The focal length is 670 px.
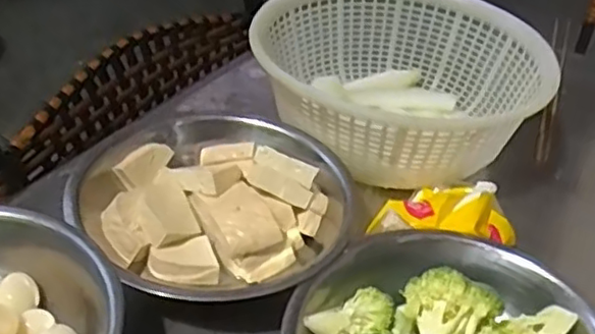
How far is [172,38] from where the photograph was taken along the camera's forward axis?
655mm

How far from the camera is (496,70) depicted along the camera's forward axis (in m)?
0.595

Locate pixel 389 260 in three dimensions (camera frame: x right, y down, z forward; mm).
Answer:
(56, 57, 408)

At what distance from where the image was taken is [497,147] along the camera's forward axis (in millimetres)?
524

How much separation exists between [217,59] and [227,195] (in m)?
0.285

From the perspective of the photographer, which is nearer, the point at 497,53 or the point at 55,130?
the point at 55,130

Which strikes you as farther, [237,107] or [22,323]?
[237,107]

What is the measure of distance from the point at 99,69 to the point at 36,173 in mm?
110

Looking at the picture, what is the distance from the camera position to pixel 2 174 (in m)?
0.481

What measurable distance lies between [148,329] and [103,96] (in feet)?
0.777

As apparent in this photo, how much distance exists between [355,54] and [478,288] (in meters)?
0.333

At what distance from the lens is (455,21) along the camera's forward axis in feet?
2.040

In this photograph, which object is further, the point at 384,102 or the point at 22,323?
the point at 384,102

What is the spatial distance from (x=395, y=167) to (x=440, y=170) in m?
0.034

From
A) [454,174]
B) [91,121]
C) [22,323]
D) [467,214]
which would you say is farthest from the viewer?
[91,121]

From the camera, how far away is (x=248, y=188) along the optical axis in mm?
465

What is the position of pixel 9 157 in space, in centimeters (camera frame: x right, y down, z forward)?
(-21.0, -0.7, 49.0)

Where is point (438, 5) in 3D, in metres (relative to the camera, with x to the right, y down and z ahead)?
(0.133, -0.152, 0.624)

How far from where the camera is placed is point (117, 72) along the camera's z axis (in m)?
0.602

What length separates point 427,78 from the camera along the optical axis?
2.106ft

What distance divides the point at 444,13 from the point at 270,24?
0.174m

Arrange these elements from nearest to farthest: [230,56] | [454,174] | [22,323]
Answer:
[22,323] → [454,174] → [230,56]

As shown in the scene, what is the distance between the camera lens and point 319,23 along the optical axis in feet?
2.022
